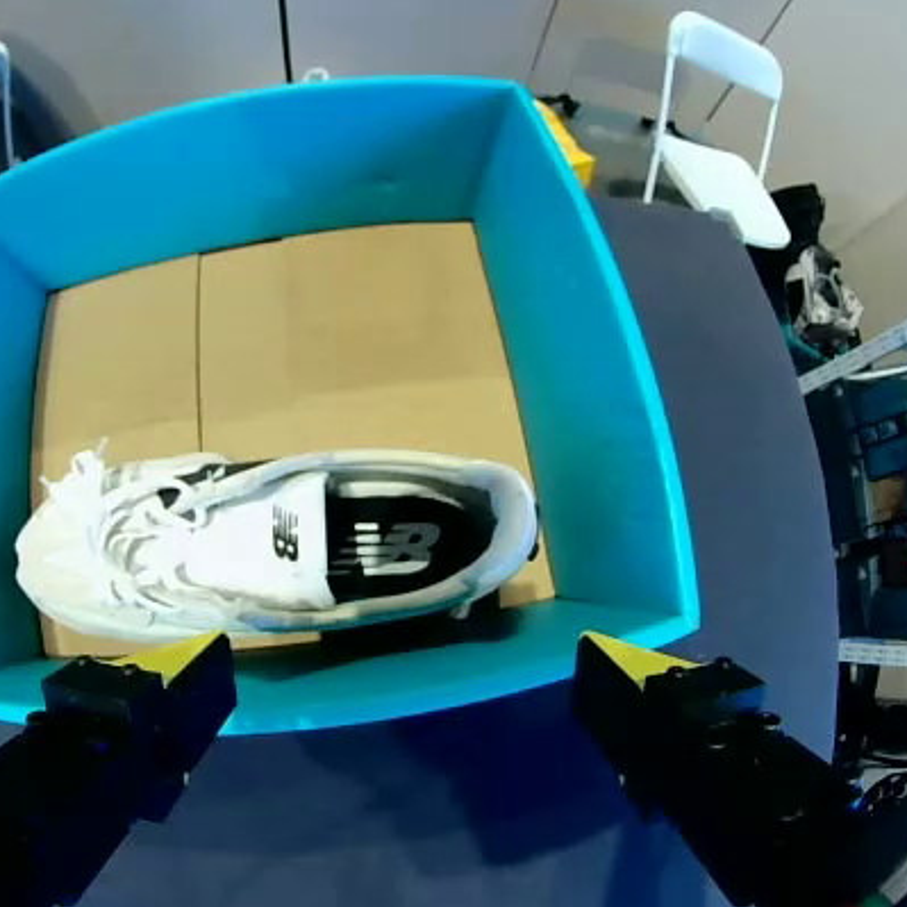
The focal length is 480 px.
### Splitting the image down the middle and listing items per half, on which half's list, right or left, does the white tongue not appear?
right

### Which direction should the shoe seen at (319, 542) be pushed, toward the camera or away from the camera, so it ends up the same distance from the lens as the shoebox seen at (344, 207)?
away from the camera

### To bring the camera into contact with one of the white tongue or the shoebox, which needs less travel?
the white tongue

